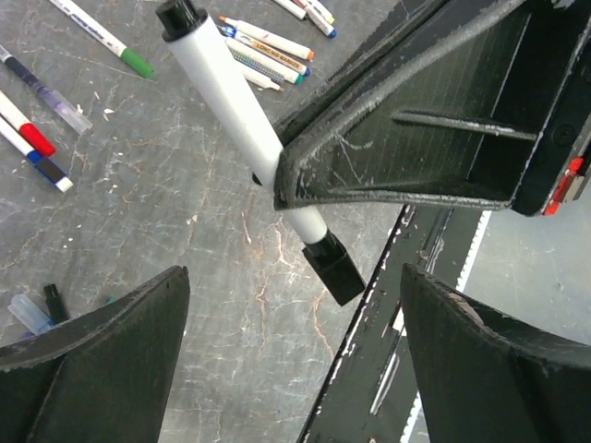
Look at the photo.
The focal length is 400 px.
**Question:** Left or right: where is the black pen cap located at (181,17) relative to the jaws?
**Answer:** left

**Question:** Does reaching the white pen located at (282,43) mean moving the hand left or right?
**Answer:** left

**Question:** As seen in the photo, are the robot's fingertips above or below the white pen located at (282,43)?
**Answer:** below

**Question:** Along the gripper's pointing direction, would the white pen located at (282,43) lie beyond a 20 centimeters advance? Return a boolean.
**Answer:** true

